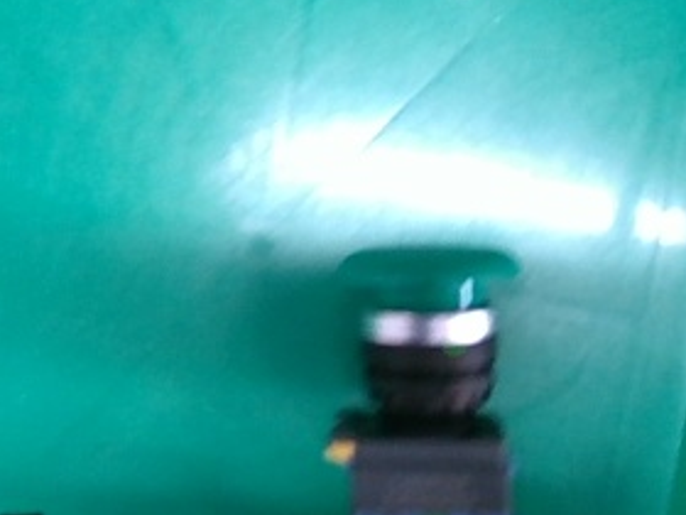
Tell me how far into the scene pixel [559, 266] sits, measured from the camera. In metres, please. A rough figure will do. approx. 0.22 metres
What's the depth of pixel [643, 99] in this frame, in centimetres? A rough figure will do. approx. 22 centimetres
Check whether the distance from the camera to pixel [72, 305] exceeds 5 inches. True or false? true
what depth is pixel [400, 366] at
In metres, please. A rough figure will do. approx. 0.20 metres
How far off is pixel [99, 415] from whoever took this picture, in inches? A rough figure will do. approx. 9 inches
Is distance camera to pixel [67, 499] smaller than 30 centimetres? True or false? true
